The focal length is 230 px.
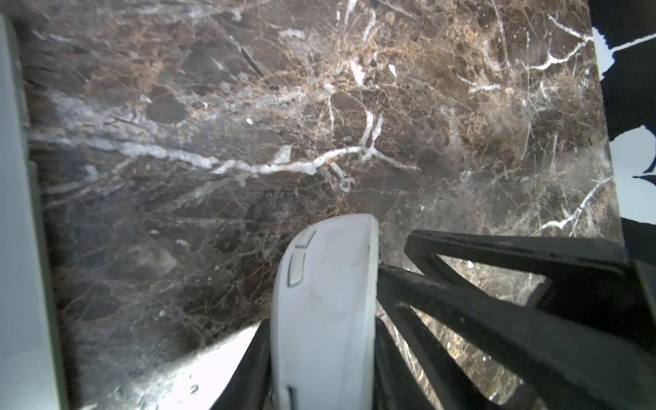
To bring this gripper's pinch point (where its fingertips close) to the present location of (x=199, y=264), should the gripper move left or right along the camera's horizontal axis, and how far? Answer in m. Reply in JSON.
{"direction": "left", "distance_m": 0.059}

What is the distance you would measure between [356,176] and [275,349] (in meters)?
0.102

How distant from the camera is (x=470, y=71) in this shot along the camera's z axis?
19.2 cm

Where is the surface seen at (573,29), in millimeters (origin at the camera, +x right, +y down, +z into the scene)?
(292, -183, 266)

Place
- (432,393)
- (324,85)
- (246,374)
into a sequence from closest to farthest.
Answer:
(246,374), (324,85), (432,393)

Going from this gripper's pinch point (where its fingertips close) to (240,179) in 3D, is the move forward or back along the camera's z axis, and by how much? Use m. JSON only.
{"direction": "forward", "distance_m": 0.024}

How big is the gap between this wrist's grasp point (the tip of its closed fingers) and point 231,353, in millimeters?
55

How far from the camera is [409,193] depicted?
0.164 metres

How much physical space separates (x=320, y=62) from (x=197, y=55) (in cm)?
6.6

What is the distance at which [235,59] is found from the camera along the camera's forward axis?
4.67 inches

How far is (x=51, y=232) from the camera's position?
9.0cm

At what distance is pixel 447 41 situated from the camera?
0.595 ft

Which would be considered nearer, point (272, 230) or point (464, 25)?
point (272, 230)

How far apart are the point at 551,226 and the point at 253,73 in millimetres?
312

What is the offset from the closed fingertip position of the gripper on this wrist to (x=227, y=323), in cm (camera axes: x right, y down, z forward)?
(-4.7, 0.8, 2.0)

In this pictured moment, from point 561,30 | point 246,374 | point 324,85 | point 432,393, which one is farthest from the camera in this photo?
point 561,30

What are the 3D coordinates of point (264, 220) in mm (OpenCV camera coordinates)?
(-31, 11, 124)

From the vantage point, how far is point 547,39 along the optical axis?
0.794ft

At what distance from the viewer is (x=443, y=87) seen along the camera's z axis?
179 millimetres

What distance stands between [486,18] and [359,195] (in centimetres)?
19.7

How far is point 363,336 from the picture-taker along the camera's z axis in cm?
6.8

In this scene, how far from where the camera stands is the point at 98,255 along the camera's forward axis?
96 millimetres

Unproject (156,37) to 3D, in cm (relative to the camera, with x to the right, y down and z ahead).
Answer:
(-7.6, -6.9, 10.5)

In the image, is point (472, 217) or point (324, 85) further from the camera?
point (472, 217)

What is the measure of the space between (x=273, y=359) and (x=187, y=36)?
0.135 meters

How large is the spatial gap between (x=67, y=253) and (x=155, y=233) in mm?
30

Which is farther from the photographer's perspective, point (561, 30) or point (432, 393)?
point (561, 30)
